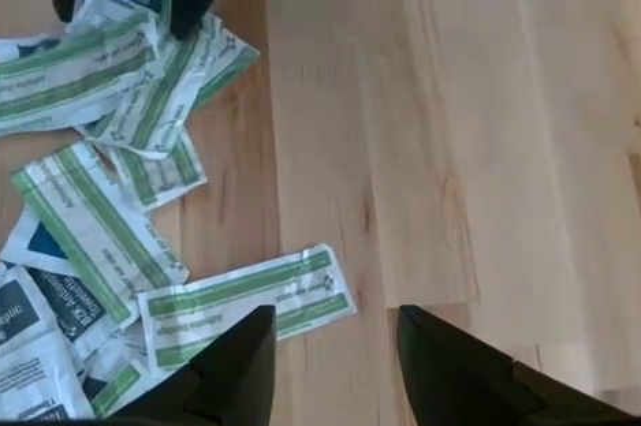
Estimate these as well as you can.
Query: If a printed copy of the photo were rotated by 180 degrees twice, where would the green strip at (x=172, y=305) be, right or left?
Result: Left
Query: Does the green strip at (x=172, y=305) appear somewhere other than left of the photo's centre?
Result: No
